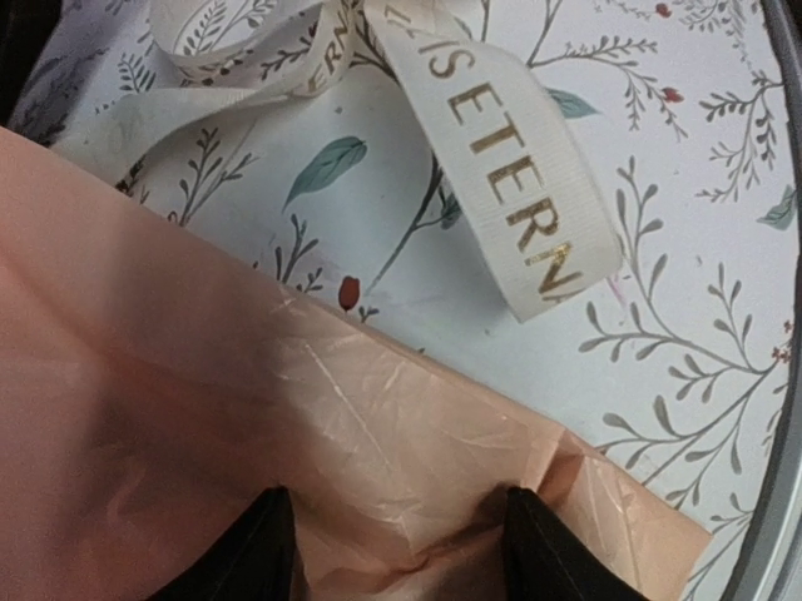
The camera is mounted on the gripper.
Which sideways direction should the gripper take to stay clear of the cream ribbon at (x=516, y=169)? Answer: Left.
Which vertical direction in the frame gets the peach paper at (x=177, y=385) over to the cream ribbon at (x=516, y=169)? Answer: Up.
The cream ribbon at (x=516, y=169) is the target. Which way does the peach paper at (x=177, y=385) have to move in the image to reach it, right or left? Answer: Right.
